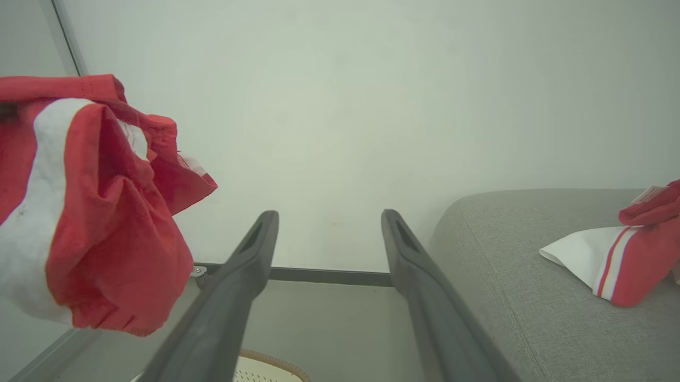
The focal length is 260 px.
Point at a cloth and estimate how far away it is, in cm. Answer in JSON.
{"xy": [98, 178], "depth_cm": 16.0}
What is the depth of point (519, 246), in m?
0.348
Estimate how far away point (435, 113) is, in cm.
53.1
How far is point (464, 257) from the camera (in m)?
0.402
